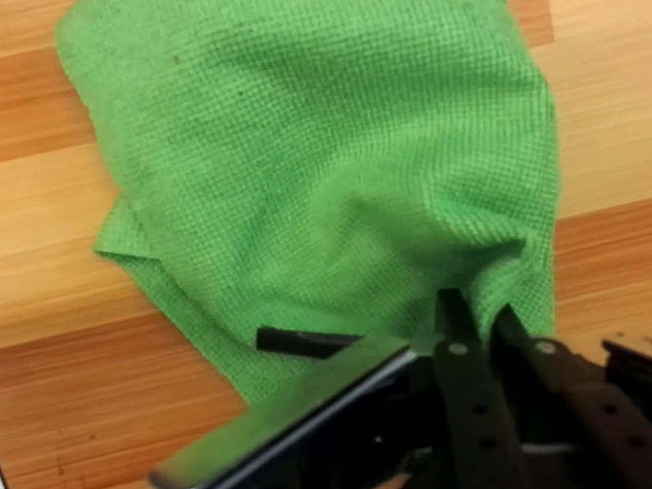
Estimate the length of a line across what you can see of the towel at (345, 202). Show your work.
True size ≈ 14.2 cm
Opposite edges: (115, 202), (558, 202)
Size in pixels = 558 - 115 = 443 px
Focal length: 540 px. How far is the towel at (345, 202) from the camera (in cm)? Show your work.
Depth = focal length × true size / size in pixels = 540 × 14.2 / 443 = 17.3 cm
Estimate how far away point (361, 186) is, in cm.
16.8
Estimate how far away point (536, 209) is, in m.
0.16
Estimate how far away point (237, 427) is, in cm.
9.7
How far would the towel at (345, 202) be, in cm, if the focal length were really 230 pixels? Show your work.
Depth = focal length × true size / size in pixels = 230 × 14.2 / 443 = 7.4 cm
